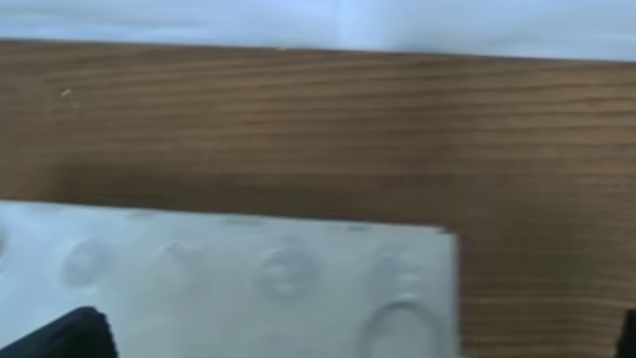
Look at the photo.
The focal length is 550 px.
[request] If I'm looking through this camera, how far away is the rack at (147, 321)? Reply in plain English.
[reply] The depth is 15.2 centimetres.
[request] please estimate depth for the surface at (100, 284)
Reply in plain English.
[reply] Depth: 15.7 centimetres.
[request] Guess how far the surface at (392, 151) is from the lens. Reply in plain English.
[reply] I'd say 27.6 centimetres.
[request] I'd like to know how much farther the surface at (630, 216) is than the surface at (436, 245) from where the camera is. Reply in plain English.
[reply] The surface at (630, 216) is 9.2 centimetres farther back.
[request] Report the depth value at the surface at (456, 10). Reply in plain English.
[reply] I'd say 27.6 centimetres.
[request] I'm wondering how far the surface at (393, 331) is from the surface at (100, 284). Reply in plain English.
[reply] Roughly 8.1 centimetres.
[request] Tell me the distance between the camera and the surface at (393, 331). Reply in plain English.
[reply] The surface at (393, 331) sits about 14.3 centimetres away.
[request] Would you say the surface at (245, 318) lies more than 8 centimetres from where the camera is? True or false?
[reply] True
